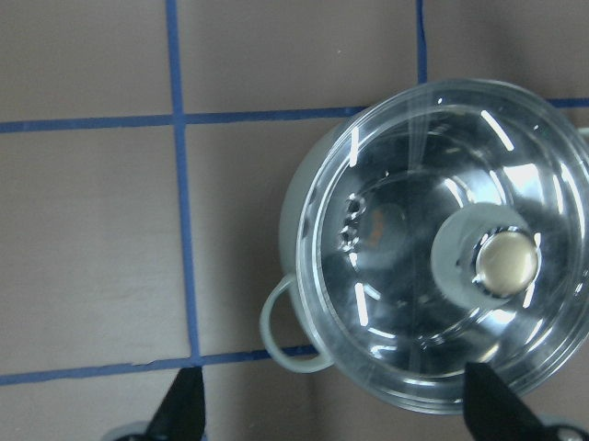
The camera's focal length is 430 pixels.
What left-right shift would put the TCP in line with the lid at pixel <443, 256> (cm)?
right: 10.0 cm
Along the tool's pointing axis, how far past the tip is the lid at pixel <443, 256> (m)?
roughly 0.171 m
